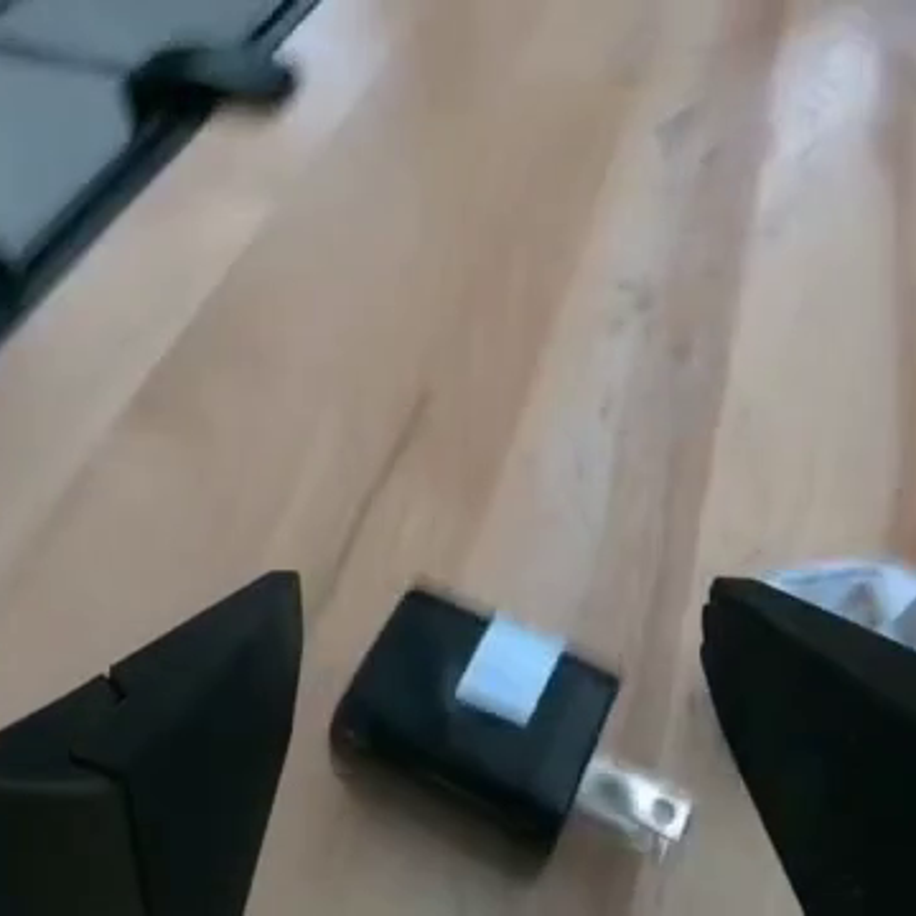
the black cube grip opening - 0.038 m
